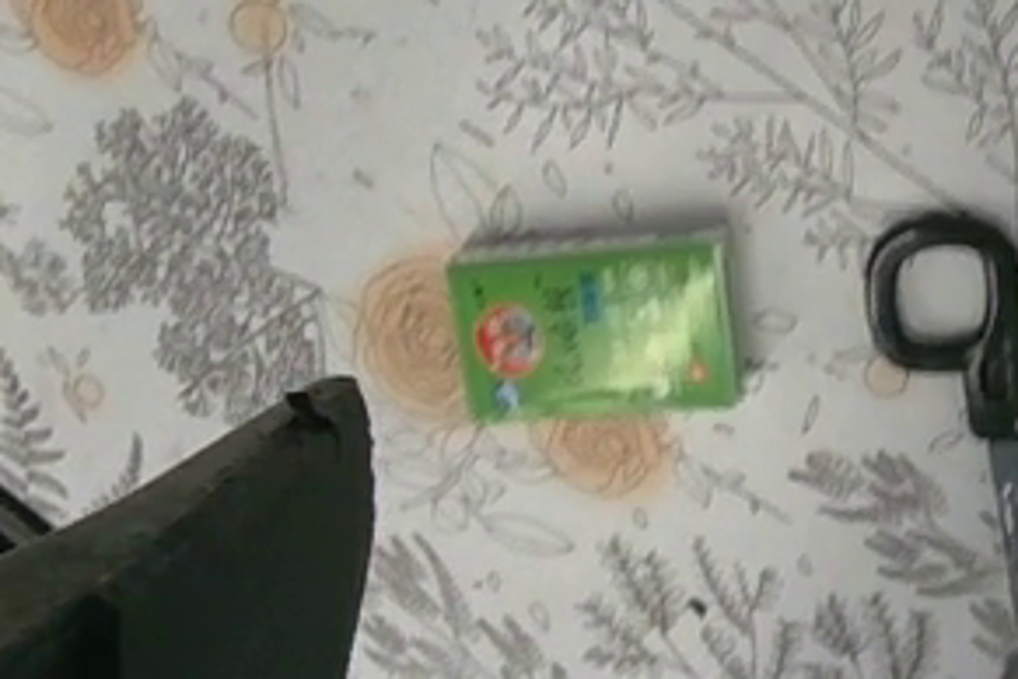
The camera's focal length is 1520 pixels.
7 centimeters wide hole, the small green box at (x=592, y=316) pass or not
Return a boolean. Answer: True
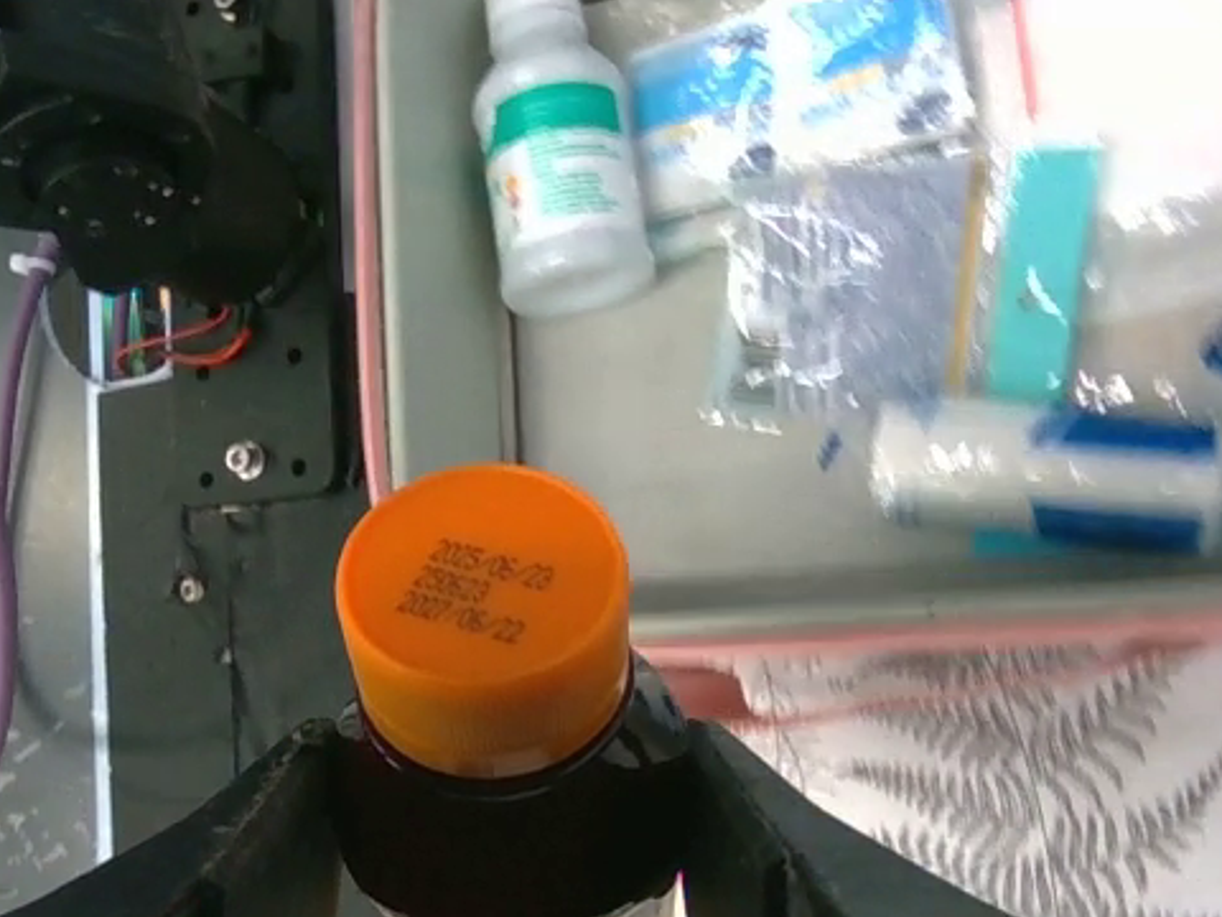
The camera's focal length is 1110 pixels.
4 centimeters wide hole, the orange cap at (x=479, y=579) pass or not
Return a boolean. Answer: True
